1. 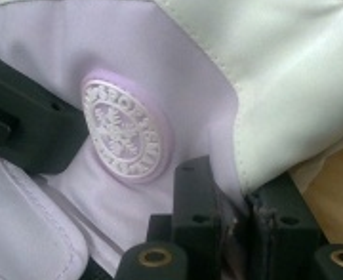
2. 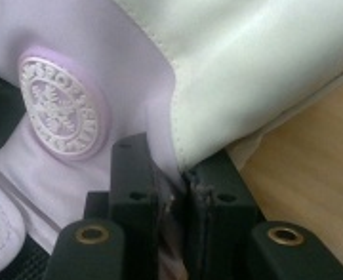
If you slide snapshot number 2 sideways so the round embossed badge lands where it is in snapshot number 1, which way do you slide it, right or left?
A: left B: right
B
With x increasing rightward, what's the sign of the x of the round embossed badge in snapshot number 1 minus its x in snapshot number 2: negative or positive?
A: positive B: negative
A
